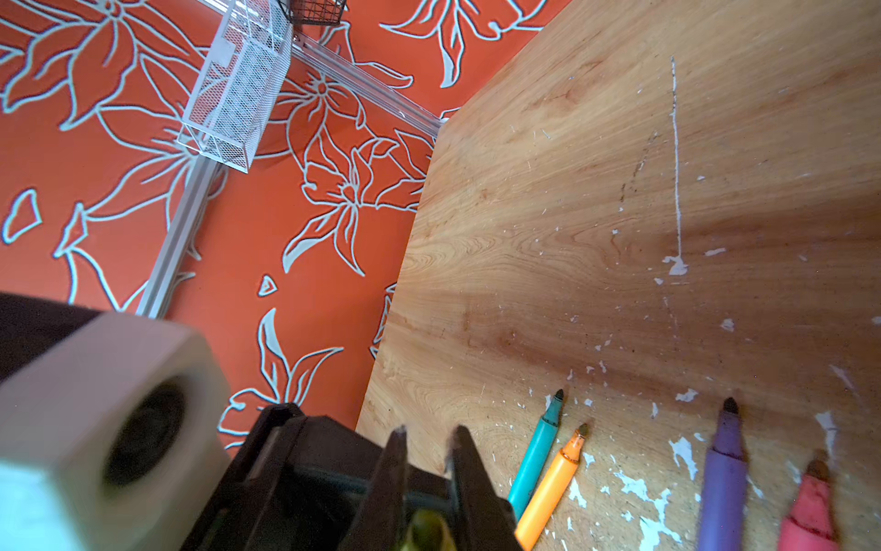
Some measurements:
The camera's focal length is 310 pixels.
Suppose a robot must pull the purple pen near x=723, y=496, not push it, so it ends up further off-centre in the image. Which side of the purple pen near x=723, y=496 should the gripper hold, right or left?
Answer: Right
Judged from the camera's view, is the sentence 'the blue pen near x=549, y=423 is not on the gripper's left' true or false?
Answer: True
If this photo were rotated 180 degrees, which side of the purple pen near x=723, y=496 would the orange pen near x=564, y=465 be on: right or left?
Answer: Right
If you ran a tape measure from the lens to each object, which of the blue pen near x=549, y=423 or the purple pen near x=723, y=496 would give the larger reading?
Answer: The blue pen
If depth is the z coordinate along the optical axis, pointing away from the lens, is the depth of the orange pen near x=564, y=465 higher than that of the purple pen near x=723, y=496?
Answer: Yes
